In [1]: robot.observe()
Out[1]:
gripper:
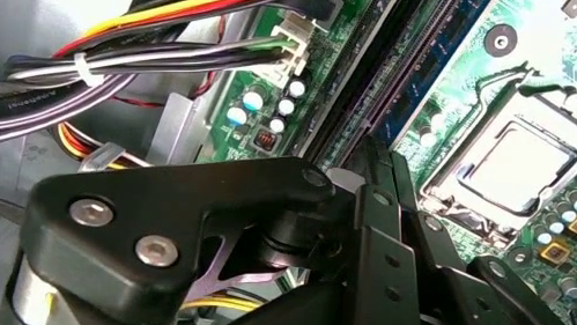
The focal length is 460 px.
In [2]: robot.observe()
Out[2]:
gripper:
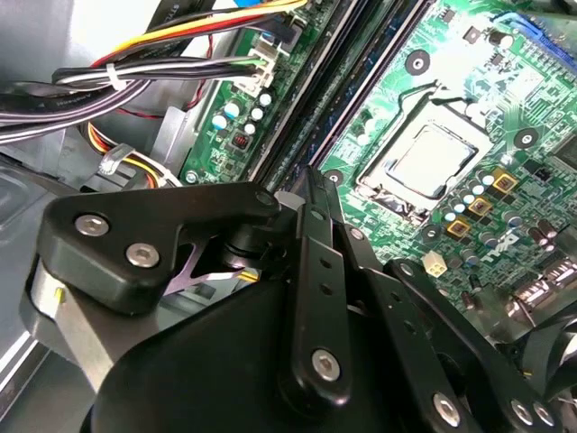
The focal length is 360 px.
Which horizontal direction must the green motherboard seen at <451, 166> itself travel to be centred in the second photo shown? left
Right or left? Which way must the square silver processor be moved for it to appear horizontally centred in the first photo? left
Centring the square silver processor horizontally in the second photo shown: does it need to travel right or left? left
